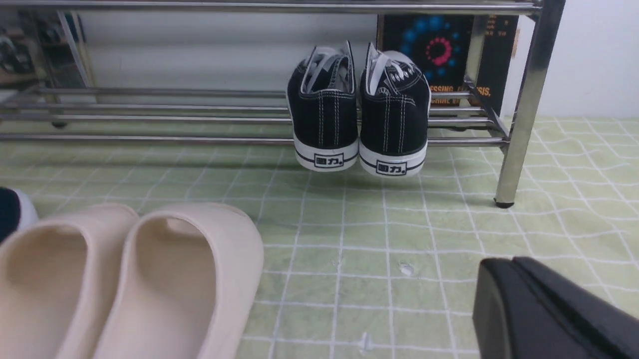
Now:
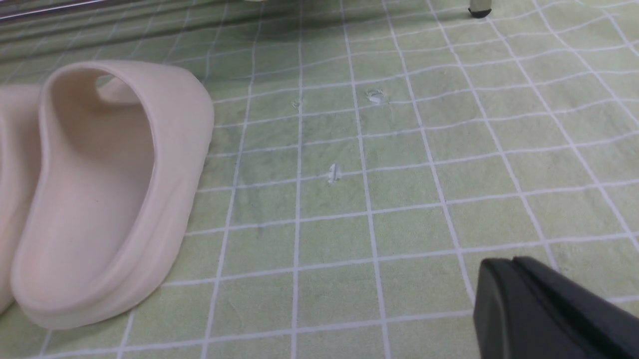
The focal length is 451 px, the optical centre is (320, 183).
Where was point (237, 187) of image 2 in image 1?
[277, 340]
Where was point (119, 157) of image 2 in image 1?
[178, 291]
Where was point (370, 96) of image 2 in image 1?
[402, 268]
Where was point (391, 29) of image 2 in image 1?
[424, 203]
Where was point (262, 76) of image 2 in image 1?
[308, 227]
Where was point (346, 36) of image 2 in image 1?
[384, 201]
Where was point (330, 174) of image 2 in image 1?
[362, 343]
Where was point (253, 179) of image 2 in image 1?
[292, 333]
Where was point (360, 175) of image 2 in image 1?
[389, 350]
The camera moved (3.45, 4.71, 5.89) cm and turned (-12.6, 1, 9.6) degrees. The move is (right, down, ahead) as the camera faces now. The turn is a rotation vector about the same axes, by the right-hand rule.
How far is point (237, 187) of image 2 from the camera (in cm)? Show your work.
In image 1: (277, 340)
Lens distortion: small
With the camera's turn undone = (277, 340) rotated by (12.6, -1, -9.6) degrees = (289, 241)
Disparity in y = 241 − 187 = 54 px
Pixels from centre = 241 − 183 = 58 px
Depth = (focal length × move down − pixels from centre × move ahead) / disparity = (451 × 4.71 − 58 × 5.89) / 54 = (2124.21 − 341.62) / 54 = 1782.59 / 54 = 33.0 cm
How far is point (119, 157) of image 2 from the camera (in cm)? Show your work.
In image 1: (178, 291)
Lens distortion: small
With the camera's turn undone = (178, 291) rotated by (12.6, -1, -9.6) degrees = (185, 213)
Disparity in x = 185 − 119 = 66 px
Pixels from centre = 185 − 320 = -135 px
Depth = (focal length × move right − pixels from centre × move ahead) / disparity = (451 × 3.45 − (-135) × 5.89) / 66 = (1555.95 − (-795.15)) / 66 = 2351.1 / 66 = 35.6 cm
